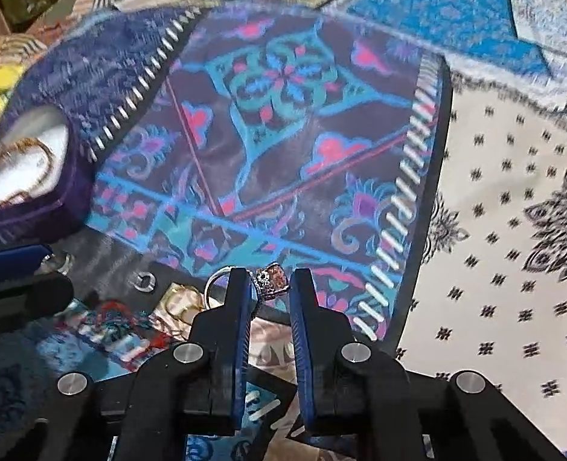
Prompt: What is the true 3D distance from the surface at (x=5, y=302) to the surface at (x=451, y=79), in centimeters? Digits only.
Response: 27.6

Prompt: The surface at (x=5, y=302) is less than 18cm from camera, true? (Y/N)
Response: Y

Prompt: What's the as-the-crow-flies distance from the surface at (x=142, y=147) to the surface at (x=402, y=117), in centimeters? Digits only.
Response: 16.4

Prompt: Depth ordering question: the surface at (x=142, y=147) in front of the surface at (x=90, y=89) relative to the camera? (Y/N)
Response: Y

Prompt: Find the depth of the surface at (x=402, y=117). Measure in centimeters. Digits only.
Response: 20.6

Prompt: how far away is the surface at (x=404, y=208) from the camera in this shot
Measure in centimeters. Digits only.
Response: 19.4

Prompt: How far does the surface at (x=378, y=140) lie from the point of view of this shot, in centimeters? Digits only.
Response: 20.3

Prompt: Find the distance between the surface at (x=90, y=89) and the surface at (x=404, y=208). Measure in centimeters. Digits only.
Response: 25.6

